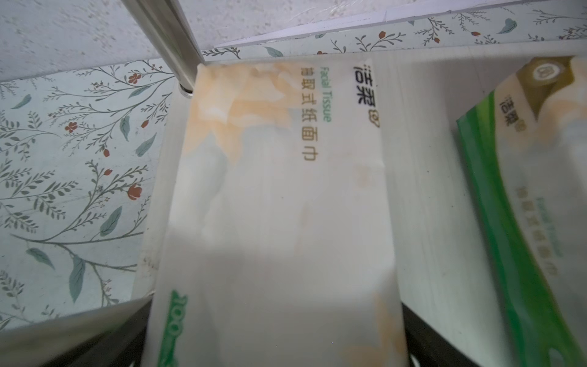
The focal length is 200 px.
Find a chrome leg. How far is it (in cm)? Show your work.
Position in the image: (168, 41)
Opposite edges: (155, 48), (189, 26)
Size in pixels = √((189 − 155)² + (48 − 26)²) = 40 px
Physical size ≈ 2.6 cm
Depth = focal length × physical size ÷ size in pixels = 200 × 2.6 ÷ 40 = 13.0 cm
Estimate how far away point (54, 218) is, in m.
0.209
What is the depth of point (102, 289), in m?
0.184
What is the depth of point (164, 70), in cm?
25.5
